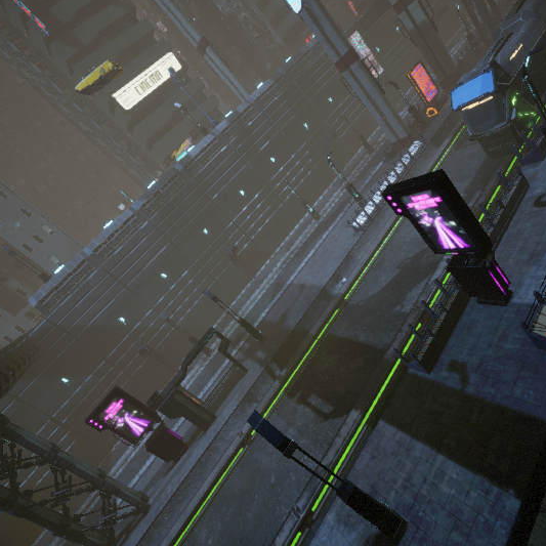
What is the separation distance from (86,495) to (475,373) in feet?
103

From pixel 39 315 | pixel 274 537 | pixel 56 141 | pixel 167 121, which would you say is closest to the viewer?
pixel 274 537

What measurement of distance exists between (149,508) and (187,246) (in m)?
21.7

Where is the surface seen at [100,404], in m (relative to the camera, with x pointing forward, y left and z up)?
(19.66, 9.85, -7.48)

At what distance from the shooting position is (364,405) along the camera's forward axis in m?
14.2

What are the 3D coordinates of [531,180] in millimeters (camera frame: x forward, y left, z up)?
(15427, -12733, 4564)

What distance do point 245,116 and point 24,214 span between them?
28694 mm

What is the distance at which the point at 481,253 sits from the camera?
35.0ft

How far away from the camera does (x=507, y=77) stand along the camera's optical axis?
55.8 ft

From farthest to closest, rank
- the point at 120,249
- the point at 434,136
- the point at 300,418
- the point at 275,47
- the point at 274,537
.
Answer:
the point at 275,47 > the point at 120,249 > the point at 434,136 > the point at 300,418 > the point at 274,537

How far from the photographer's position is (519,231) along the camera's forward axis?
13853mm

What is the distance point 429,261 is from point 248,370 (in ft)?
44.8

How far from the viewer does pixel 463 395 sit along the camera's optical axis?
1094cm

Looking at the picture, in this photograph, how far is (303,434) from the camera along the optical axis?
16648mm

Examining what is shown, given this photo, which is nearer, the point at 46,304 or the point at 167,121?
the point at 46,304

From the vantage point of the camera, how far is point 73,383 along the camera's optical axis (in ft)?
99.0

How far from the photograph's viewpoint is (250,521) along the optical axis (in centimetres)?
1542

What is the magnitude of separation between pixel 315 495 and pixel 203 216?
27298mm

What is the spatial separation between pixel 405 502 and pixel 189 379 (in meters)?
22.6

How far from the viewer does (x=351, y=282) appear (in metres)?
21.9

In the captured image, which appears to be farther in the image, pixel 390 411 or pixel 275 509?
pixel 275 509

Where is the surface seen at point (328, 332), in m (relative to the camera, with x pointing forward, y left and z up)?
(21.11, -3.59, -3.77)

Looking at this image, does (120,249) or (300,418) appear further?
(120,249)
